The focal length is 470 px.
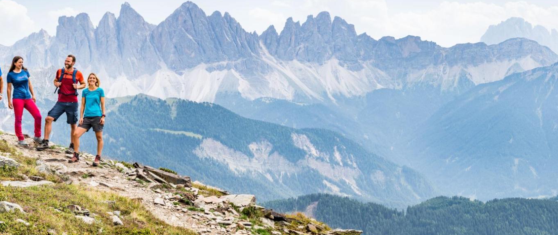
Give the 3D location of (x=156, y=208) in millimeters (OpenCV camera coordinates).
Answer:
(-5002, 3713, 19078)

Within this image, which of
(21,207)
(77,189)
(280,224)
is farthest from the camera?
(280,224)

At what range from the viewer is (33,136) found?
88.5 feet

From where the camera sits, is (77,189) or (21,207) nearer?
(21,207)

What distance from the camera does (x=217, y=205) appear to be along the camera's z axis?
21.4 meters

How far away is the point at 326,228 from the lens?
25.8 meters

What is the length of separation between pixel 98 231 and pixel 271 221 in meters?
9.47

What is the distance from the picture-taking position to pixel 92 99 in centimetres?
2321

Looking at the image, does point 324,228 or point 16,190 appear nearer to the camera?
point 16,190

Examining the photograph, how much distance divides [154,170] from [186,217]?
781cm

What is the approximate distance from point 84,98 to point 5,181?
6927 millimetres

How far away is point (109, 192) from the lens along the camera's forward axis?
64.8 ft

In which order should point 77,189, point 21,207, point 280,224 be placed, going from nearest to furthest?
1. point 21,207
2. point 77,189
3. point 280,224

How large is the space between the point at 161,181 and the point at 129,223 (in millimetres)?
8324

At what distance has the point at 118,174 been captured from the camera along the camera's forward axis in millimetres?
23623

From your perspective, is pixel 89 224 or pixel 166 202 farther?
pixel 166 202

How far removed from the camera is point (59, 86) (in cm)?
2428

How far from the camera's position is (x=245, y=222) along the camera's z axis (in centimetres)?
1974

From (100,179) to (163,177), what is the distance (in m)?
3.96

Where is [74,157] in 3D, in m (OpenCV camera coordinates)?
(-10.31, 2.02, 23.56)

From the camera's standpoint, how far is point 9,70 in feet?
76.0

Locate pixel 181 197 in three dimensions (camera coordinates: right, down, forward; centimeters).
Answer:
(-439, 358, 2103)

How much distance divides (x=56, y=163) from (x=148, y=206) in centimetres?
640
